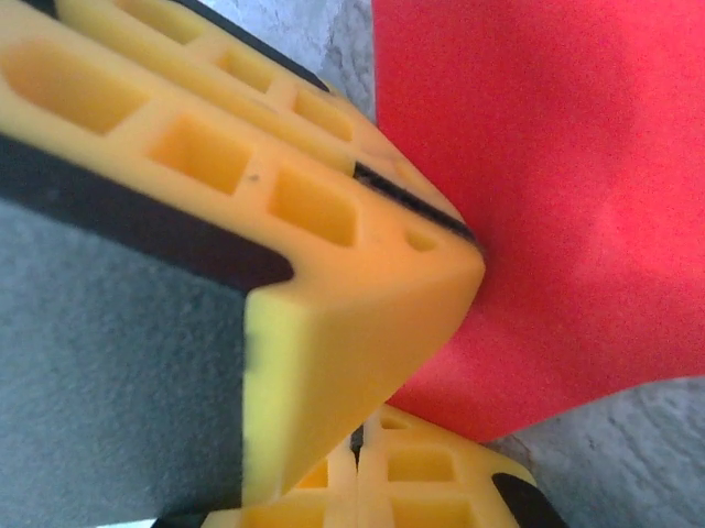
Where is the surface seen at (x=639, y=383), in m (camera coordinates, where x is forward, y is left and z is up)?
(0.053, -0.036, -0.015)

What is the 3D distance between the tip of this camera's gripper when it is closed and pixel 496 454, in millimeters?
34

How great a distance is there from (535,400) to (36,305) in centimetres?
6.3

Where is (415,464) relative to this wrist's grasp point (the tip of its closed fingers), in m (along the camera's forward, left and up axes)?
(-0.022, -0.009, 0.002)

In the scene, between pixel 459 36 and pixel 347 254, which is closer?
pixel 347 254

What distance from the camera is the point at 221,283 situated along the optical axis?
0.03 metres

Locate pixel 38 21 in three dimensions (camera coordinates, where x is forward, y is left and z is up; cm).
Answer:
(3.9, 2.9, 2.2)

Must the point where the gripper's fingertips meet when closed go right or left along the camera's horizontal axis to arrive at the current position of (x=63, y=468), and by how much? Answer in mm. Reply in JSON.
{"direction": "left", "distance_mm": 30}

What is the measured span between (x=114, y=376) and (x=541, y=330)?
54 millimetres

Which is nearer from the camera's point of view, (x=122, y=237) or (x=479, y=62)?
(x=122, y=237)

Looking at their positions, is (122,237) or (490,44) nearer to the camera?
(122,237)

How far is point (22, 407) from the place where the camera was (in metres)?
0.04

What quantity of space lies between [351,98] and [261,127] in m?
0.03

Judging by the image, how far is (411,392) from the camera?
81mm

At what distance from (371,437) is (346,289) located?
0.156ft

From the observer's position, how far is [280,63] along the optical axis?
0.07 meters

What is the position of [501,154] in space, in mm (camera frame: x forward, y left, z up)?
(61, -21, 16)

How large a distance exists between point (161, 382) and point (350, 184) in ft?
0.10

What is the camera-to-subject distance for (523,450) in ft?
0.22

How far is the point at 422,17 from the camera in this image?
6.5 cm

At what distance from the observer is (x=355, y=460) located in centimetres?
6.8

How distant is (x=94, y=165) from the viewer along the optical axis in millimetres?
30

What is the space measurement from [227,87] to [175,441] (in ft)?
0.13

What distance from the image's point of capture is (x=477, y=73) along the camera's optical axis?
6.1 centimetres
